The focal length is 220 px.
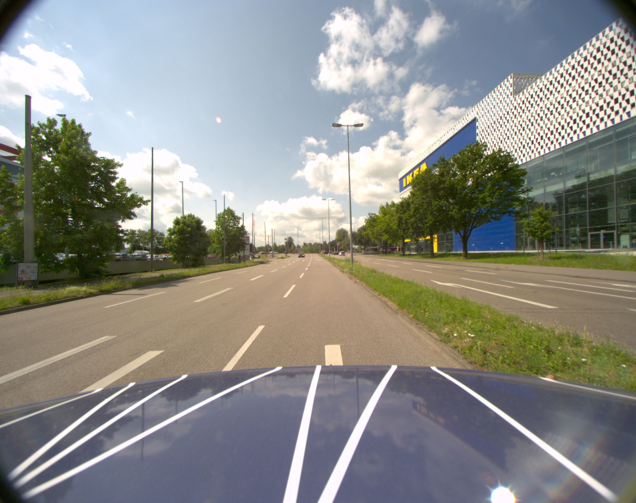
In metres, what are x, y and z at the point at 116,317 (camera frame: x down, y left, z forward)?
(1.85, 5.89, 6.49)

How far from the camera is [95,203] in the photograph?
15819mm

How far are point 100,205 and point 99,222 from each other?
1.64 m

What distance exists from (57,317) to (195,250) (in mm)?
22528

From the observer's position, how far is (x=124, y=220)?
55.3 ft

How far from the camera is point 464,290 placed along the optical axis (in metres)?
8.29

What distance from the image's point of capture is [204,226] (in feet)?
91.6

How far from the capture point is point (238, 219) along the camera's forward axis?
139ft

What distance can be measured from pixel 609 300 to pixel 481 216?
23610 millimetres

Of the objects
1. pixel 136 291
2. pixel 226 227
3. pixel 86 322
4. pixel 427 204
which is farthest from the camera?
pixel 226 227

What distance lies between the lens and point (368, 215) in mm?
63144

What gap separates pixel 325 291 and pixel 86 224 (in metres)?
16.2

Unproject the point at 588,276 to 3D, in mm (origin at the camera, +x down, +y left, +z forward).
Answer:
(1241, -14776, 12262)

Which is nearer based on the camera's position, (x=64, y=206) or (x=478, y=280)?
(x=478, y=280)

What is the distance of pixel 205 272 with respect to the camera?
19543 mm

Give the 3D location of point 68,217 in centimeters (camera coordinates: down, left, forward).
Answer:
(-231, 1591, 1418)

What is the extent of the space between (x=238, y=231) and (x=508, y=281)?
37451 mm

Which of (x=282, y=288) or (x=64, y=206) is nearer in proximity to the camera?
(x=282, y=288)

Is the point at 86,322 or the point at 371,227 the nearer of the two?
the point at 86,322

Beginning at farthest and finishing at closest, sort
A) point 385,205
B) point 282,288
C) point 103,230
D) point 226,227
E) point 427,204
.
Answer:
point 385,205
point 226,227
point 427,204
point 103,230
point 282,288

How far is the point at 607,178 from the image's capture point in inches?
1552

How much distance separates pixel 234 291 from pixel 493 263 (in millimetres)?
24490

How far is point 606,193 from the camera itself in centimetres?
3692
